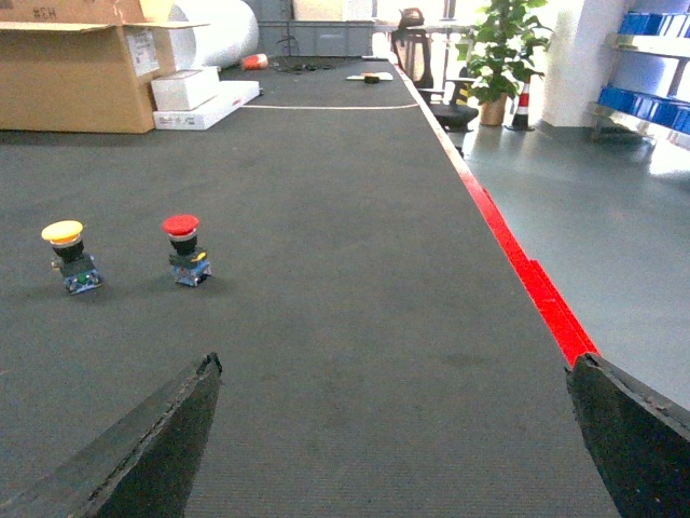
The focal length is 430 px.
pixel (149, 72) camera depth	111.5 cm.
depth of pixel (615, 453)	8.2 cm.
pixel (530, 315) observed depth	47.2 cm.
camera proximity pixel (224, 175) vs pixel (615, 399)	Pixel (615, 399).
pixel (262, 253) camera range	58.8 cm.
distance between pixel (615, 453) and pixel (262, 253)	53.6 cm.
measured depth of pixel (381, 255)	58.9 cm.
